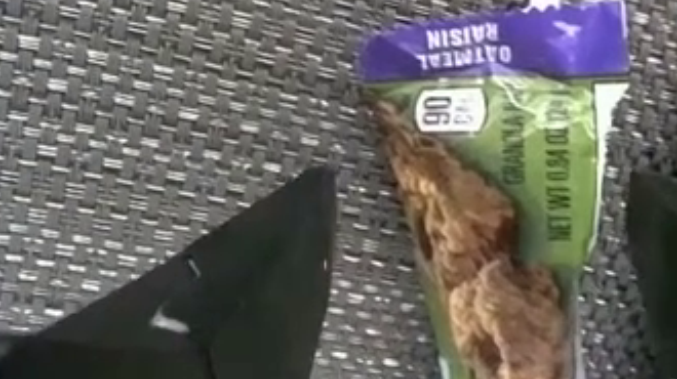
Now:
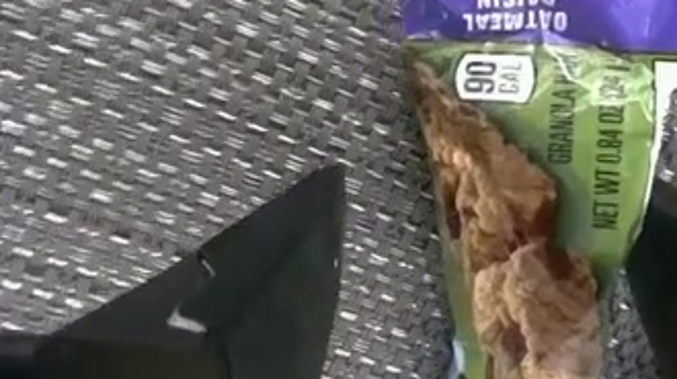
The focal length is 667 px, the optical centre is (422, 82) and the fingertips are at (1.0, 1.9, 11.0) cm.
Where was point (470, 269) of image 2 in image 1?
[444, 287]
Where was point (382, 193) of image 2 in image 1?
[347, 238]
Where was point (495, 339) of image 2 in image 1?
[473, 351]
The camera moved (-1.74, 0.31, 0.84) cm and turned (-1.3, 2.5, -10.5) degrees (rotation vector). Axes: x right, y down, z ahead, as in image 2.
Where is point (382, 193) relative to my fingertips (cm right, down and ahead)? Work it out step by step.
In image 1: (347, 238)
Lens distortion: small
With the camera's turn undone = (347, 238) rotated by (1.3, -2.5, 10.5) degrees = (292, 204)
Disparity in x = 292 - 382 = -90 px
Pixels from centre = 292 - 422 = -130 px
Depth = (focal length * move right - pixels from centre * move ahead) / disparity = (667 * (-1.74) - (-130) * 0.84) / (-90) = (-1160.58 - (-109.2)) / (-90) = -1051.38 / (-90) = 11.7 cm
Right of the camera = (x - centre x) * depth / focal length = (382 - 422) * 11.7 / 667 = -0.7 cm
Down from the camera = (y - centre y) * depth / focal length = (193 - 82) * 11.7 / 667 = 1.9 cm
From the fingertips = (right, down, depth) - fingertips = (-0.7, 1.9, 11.7) - (1.0, 1.9, 11.0) = (-1.7, 0.0, 0.7) cm
Between the fingers? maybe
